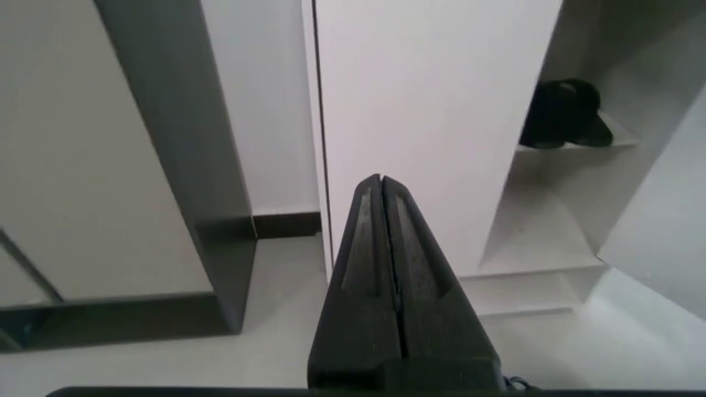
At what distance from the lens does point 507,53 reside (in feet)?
1.25

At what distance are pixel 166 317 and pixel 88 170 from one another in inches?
14.30

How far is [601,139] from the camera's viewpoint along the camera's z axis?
0.52 m

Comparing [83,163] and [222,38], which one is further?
[222,38]

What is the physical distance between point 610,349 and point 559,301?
11.6 centimetres

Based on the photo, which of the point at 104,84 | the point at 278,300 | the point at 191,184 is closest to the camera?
the point at 104,84

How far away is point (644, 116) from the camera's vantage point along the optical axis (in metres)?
0.53

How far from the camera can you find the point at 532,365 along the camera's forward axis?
0.64 metres

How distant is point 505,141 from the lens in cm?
45.2

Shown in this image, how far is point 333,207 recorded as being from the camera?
1.639 feet

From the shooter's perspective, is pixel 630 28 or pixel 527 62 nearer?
pixel 527 62

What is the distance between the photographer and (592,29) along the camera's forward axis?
622 millimetres

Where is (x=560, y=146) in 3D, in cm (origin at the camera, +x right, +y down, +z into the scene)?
(30.6, -8.6, 52.3)

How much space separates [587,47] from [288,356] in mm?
776

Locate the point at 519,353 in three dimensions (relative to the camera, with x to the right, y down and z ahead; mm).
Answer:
(304, 273, 651)

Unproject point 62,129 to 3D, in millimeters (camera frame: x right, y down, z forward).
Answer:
(-325, -84, 393)

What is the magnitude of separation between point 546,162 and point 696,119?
0.33 metres

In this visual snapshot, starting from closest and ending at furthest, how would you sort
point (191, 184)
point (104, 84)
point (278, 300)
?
point (104, 84) < point (191, 184) < point (278, 300)

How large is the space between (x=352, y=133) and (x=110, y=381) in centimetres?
59.8

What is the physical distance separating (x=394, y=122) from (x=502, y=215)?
404 millimetres

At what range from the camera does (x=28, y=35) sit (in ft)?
1.09

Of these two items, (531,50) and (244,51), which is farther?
(244,51)

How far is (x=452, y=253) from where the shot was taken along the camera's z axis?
0.57 metres
